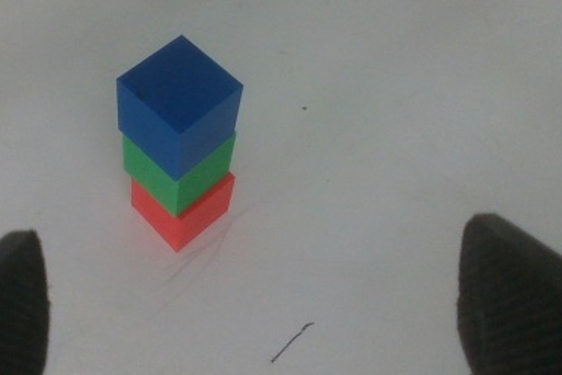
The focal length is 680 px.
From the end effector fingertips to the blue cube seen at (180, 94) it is 263 millimeters.
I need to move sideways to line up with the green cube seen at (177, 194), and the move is 40 millimeters to the left.
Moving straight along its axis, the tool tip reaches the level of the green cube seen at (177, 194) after 270 millimeters.
